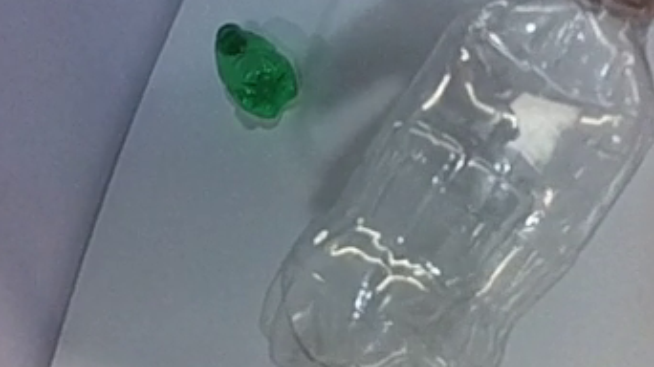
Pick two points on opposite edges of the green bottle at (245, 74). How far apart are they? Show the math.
True span ≈ 6.0 cm
Edges: (227, 93), (275, 45)
Span in the image = √((275 − 227)² + (93 − 45)²) = 68 px
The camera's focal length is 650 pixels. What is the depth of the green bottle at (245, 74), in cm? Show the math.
Distance = focal length × true span ÷ span in the image = 650 × 6.0 ÷ 68 = 57.4 cm
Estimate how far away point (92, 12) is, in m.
0.69
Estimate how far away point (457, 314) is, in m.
0.14
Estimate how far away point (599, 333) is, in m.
0.38
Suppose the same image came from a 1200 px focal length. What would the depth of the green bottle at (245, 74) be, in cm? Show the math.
Distance = focal length × true span ÷ span in the image = 1200 × 6.0 ÷ 68 = 105.9 cm
